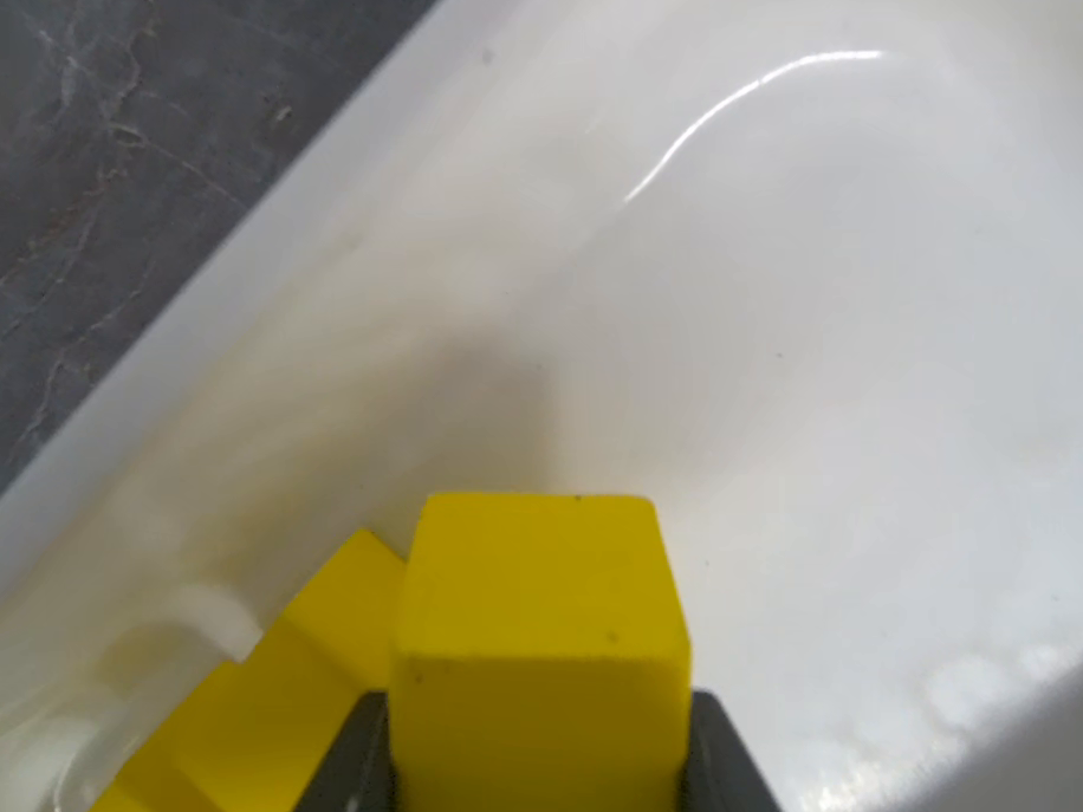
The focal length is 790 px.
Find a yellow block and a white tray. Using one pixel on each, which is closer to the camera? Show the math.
Yellow block: at (539, 690), depth ≈ 7.8 cm
White tray: at (997, 179), depth ≈ 10.8 cm
Compare the depths: 7.8 < 10.8
Closer: yellow block
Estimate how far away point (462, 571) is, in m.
0.088
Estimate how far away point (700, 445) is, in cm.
12.1
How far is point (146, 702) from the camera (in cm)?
14.5
